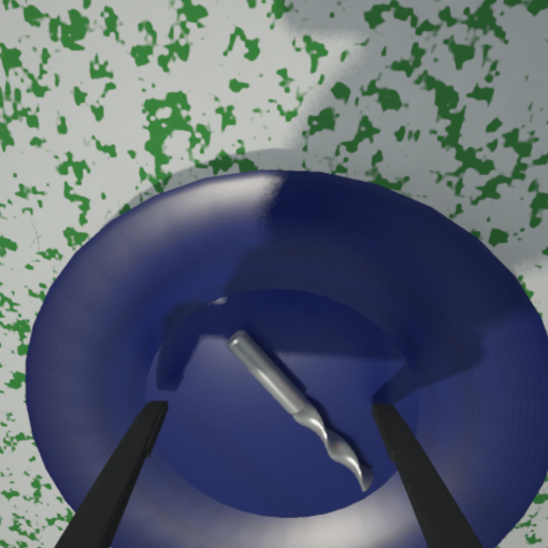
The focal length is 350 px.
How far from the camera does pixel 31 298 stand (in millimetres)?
142

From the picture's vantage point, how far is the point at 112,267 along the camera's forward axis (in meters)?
0.119

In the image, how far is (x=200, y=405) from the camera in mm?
148

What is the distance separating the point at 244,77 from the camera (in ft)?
0.370

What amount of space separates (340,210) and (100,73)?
3.56 inches

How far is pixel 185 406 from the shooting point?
0.149m

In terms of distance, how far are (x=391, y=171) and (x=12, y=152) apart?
0.133m

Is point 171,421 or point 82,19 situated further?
point 171,421

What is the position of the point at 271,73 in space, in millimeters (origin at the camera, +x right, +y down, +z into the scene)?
(-1, -64, 112)

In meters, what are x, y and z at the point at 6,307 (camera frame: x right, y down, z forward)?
(-0.110, 0.014, 0.144)

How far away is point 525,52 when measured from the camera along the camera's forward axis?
10.7cm

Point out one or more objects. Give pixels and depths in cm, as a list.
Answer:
- plate (339, 335): 13.5 cm

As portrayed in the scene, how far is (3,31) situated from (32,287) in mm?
89

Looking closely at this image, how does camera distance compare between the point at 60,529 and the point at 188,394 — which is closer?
the point at 188,394

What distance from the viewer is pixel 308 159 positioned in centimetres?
12.0

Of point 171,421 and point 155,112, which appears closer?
point 155,112

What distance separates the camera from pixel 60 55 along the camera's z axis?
0.113 metres

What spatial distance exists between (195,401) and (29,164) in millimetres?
110
